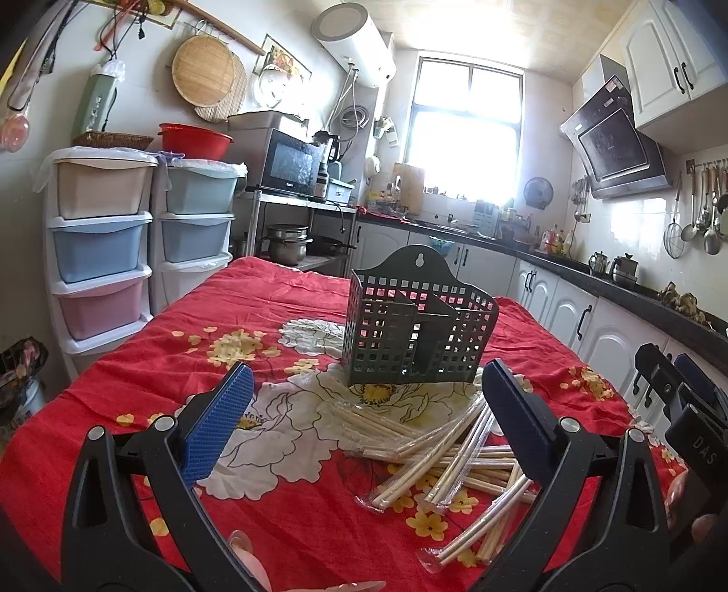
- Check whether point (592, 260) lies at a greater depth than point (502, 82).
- no
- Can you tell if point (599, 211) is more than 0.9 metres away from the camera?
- yes
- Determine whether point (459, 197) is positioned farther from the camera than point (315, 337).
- yes
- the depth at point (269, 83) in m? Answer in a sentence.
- The camera sees point (269, 83) at a depth of 1.2 metres.
